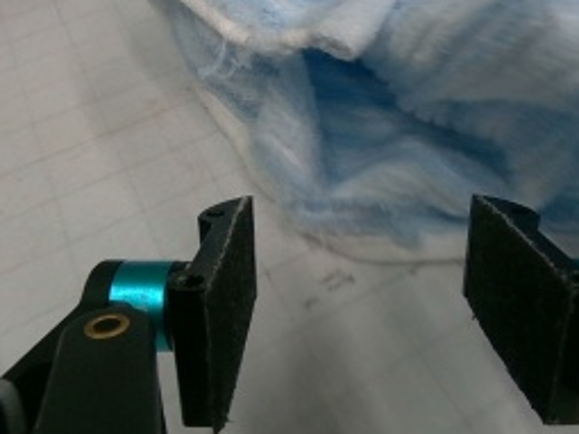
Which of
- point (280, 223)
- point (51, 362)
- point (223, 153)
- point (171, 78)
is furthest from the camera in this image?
point (171, 78)

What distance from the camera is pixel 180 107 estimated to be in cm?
18.4

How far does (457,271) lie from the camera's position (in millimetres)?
128

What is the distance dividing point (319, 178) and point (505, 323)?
0.234 feet

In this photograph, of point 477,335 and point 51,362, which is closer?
point 51,362

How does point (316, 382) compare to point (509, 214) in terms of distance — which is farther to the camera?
point (316, 382)

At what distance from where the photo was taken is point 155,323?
7.4 cm

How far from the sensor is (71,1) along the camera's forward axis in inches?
9.31

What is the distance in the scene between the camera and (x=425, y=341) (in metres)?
0.122

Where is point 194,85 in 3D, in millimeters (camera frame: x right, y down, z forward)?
(-36, -50, 189)

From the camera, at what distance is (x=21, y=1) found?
0.790 ft

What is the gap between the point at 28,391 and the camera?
0.211 ft

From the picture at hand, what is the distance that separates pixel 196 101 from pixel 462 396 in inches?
5.27

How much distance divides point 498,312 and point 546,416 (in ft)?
0.063

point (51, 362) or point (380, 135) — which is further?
point (380, 135)

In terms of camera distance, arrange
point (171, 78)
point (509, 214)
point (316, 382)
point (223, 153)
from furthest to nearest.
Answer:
point (171, 78) > point (223, 153) > point (316, 382) > point (509, 214)

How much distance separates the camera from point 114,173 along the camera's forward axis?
16.8 centimetres

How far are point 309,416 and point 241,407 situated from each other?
0.65 inches

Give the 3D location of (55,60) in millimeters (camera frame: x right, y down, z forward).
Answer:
(-97, -66, 209)

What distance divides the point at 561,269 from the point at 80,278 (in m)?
0.126

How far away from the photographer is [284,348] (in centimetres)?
12.6

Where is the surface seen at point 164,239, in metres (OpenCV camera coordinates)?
(-0.037, 0.007, 0.150)

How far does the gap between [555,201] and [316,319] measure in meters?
0.074
